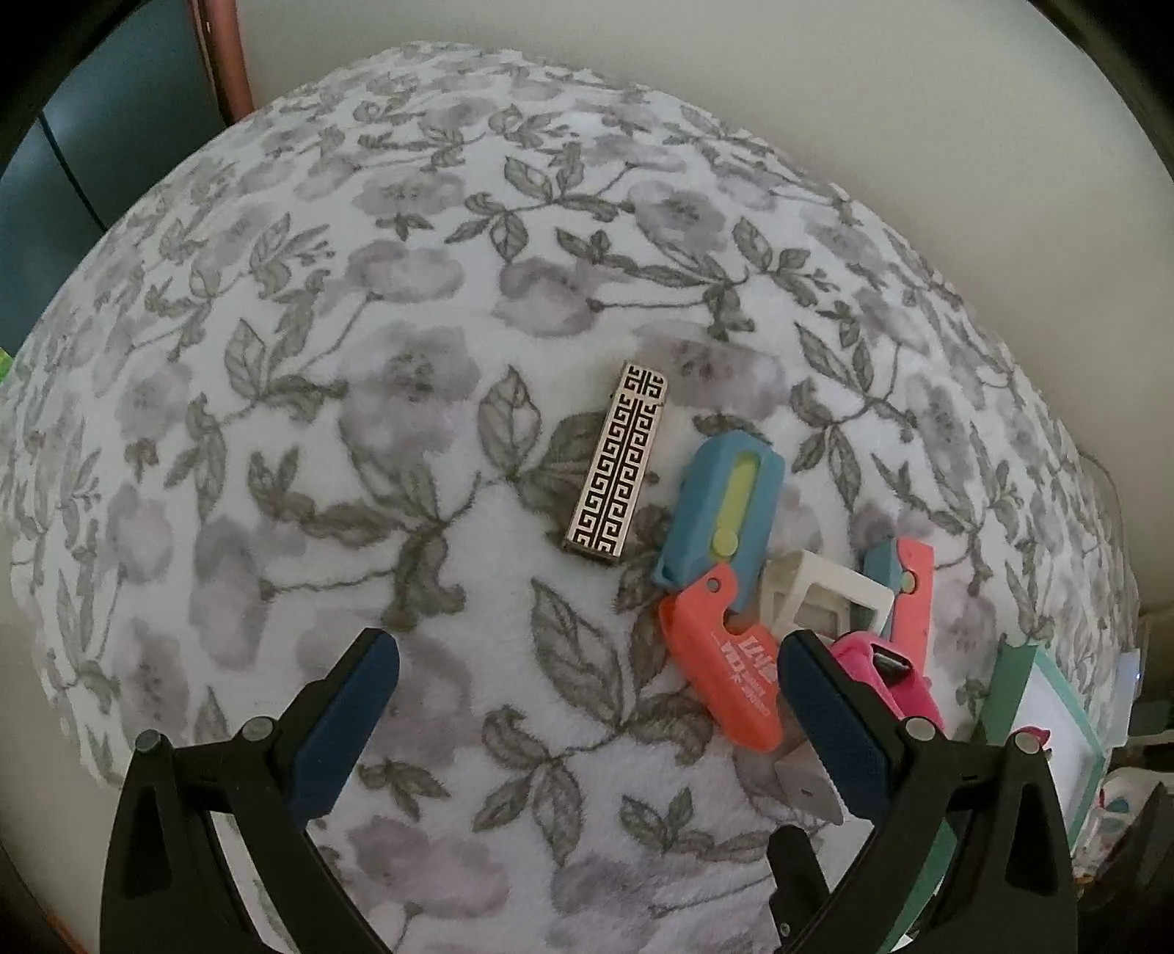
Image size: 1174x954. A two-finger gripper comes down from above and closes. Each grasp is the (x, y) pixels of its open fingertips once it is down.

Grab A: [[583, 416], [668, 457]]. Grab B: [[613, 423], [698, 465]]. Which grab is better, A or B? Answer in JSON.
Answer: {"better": "A", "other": "finger_hits_object"}

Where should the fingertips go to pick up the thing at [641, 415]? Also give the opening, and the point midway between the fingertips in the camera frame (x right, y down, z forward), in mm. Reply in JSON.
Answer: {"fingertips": [[562, 467], [655, 506]], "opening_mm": 38, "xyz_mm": [9, -6, 170]}

